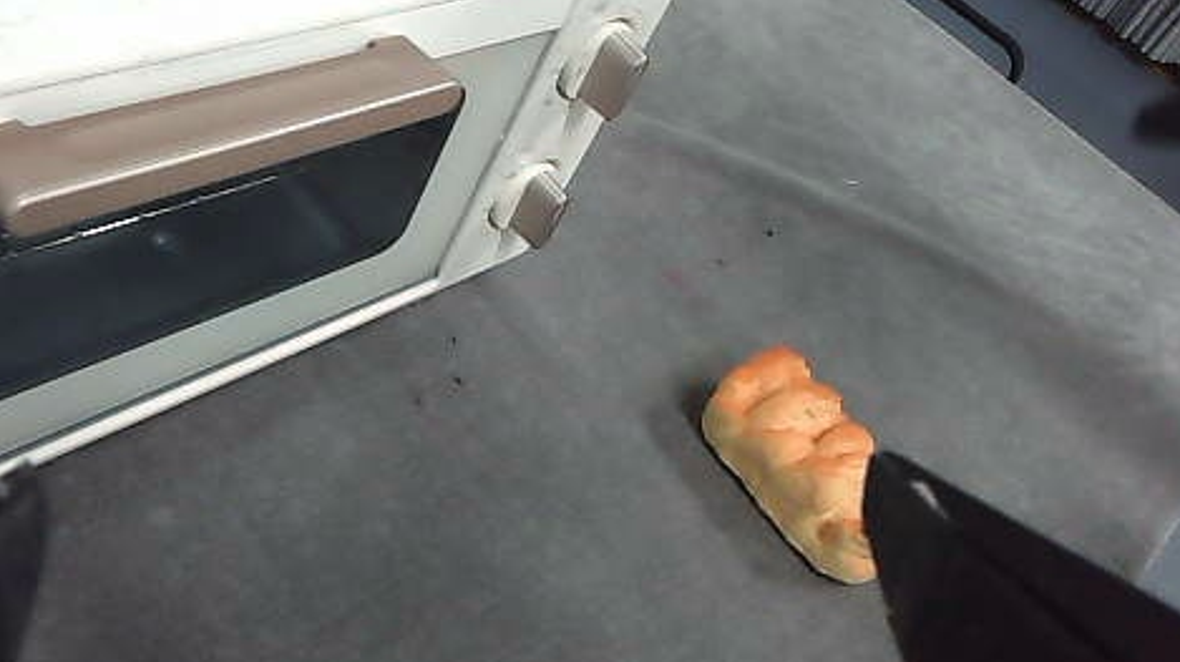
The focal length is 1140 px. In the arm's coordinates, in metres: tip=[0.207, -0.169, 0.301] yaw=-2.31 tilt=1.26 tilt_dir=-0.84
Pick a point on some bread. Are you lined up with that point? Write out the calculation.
Bread: at (798, 454)
Going straight down, the gripper lands: below the image
Offset right in the image ≈ 0.223 m
Offset up in the image ≈ 0.241 m
Image right, in the arm's axes = (cos(yaw), sin(yaw)) = (cos(-2.31), sin(-2.31)) = (-0.674, -0.739)
Image up, in the arm's axes = (-sin(yaw), cos(yaw)) = (0.739, -0.674)
Move = offset right × image right + offset up × image up = 0.223 × (-0.674, -0.739) + 0.241 × (0.739, -0.674) = (0.028, -0.327) m
Goal = tip + move = (0.207, -0.169) + (0.028, -0.327) = (0.235, -0.496) m
Length of the move = √(0.028² + (-0.327)²) = 0.328 m
Lined up (within 0.02 m)? 0.328 ≥ 0.02, so no
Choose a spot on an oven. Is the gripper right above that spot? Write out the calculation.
Oven: at (114, 41)
Going straight down, the gripper lands: below the image
Offset right in the image ≈ -0.068 m
Offset up in the image ≈ 0.159 m
Image right, in the arm's axes = (cos(yaw), sin(yaw)) = (cos(-2.31), sin(-2.31)) = (-0.674, -0.739)
Image up, in the arm's axes = (-sin(yaw), cos(yaw)) = (0.739, -0.674)
Move = offset right × image right + offset up × image up = -0.068 × (-0.674, -0.739) + 0.159 × (0.739, -0.674) = (0.163, -0.057) m
Goal = tip + move = (0.207, -0.169) + (0.163, -0.057) = (0.370, -0.226) m
Length of the move = √(0.163² + (-0.057)²) = 0.173 m
Lined up (within 0.02 m)? 0.173 ≥ 0.02, so no
